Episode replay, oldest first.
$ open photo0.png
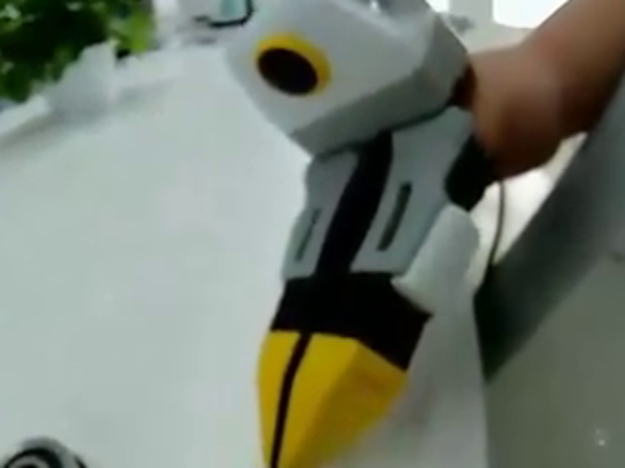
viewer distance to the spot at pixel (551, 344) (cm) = 20.0
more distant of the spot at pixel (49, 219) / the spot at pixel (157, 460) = spot at pixel (49, 219)
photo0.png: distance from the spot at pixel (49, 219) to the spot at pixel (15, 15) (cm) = 54.8
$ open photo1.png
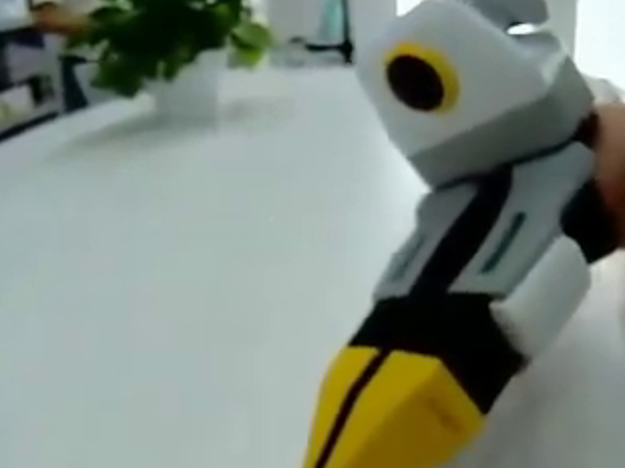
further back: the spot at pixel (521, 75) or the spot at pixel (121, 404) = spot at pixel (121, 404)
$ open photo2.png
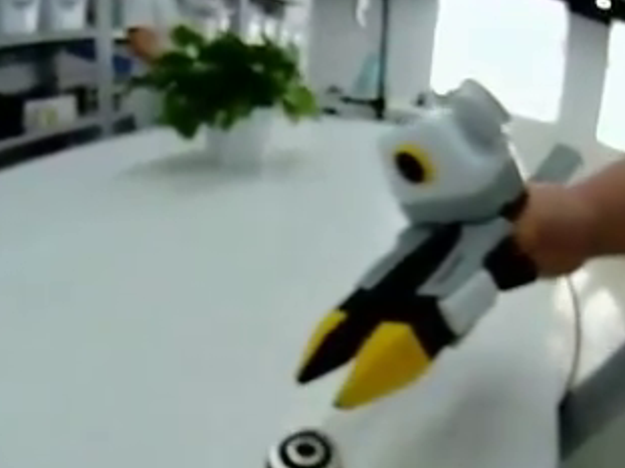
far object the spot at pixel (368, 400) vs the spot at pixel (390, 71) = spot at pixel (390, 71)
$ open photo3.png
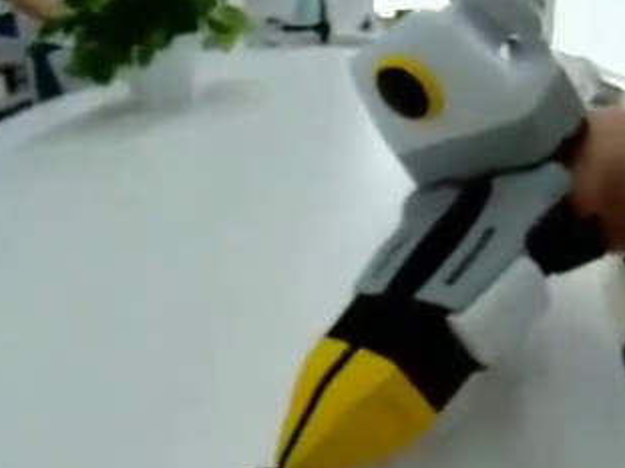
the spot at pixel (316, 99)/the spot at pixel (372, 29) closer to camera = spot at pixel (316, 99)
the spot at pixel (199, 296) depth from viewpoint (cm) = 23.5
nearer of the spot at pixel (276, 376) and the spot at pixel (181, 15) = spot at pixel (276, 376)
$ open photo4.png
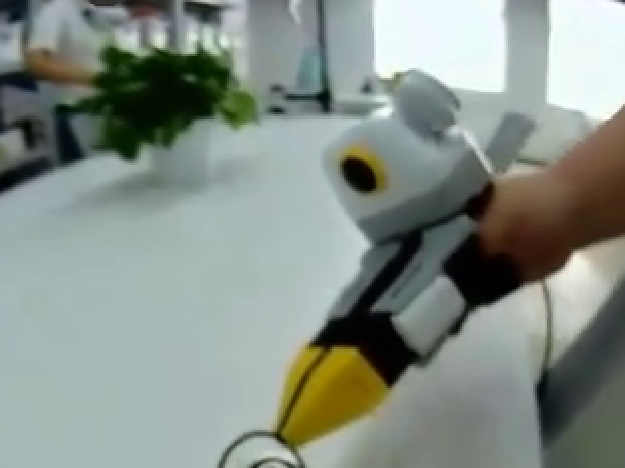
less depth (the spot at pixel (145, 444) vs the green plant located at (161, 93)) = spot at pixel (145, 444)
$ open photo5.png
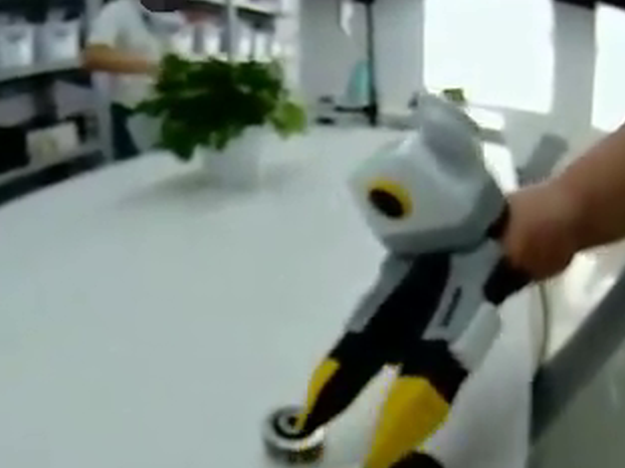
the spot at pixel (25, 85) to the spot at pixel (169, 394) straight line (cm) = 265.9
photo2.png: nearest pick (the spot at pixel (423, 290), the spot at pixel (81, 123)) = spot at pixel (423, 290)
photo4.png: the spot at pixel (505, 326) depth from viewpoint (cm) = 37.0
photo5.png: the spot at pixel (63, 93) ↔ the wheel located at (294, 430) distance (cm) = 297.7
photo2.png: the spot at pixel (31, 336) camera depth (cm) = 30.4
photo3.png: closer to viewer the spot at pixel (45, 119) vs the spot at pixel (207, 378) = spot at pixel (207, 378)
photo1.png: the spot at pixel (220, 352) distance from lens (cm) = 20.3
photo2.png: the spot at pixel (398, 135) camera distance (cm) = 24.4
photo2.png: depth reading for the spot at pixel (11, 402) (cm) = 23.1
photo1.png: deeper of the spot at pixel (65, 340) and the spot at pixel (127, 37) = spot at pixel (127, 37)
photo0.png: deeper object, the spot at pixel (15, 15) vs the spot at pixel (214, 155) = spot at pixel (15, 15)
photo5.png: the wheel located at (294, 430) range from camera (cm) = 24.9
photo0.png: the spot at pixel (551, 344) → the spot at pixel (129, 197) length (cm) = 33.6
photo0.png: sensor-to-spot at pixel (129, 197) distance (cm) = 34.9
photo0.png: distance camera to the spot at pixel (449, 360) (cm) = 19.1
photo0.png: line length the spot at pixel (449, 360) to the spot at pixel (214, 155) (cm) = 31.8
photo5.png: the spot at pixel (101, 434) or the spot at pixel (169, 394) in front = spot at pixel (101, 434)
